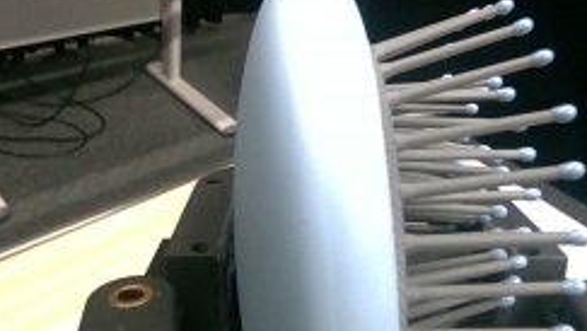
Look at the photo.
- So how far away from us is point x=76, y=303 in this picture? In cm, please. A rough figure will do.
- It's 38 cm away.
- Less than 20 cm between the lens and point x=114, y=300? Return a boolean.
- true
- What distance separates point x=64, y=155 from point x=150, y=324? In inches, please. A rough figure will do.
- About 62 in.
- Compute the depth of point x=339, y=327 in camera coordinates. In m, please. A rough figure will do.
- Depth: 0.06 m.
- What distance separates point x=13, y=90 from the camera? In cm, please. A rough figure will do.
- Maybe 171 cm.
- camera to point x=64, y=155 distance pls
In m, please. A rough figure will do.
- The camera is 1.50 m from point x=64, y=155.
